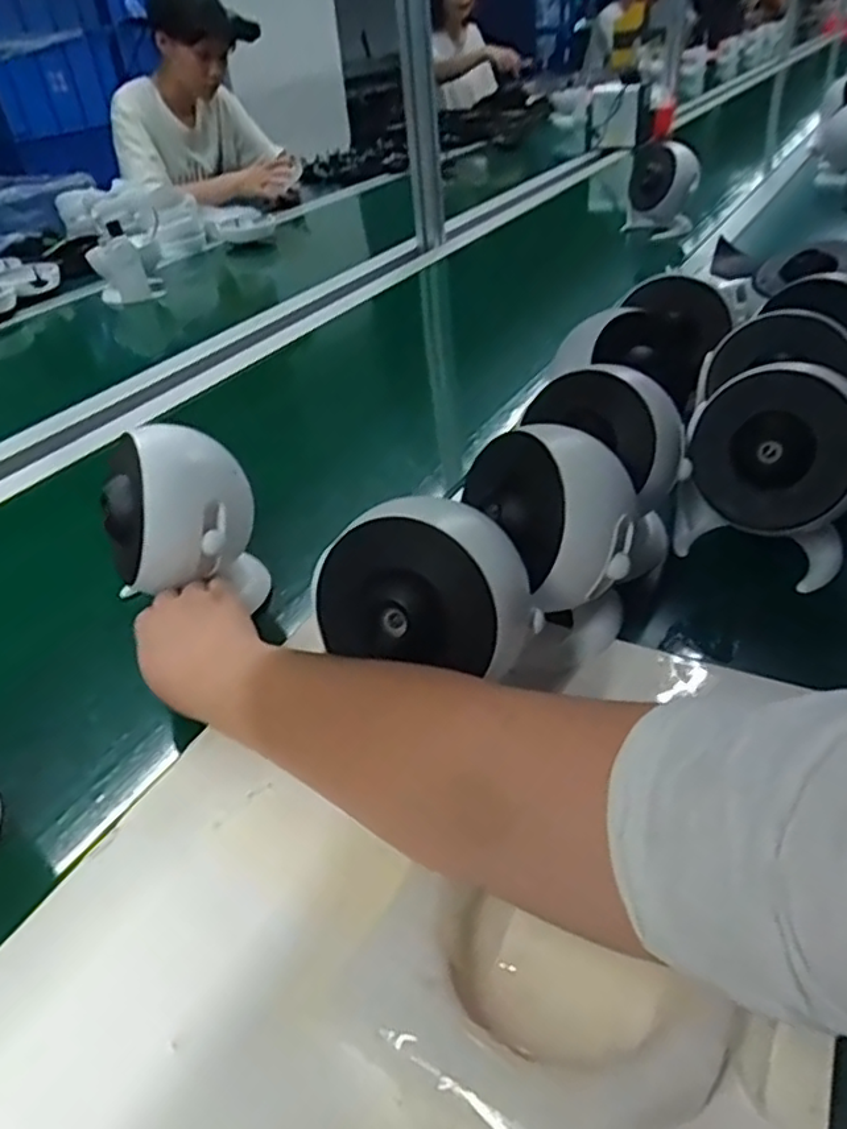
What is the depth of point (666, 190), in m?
1.24
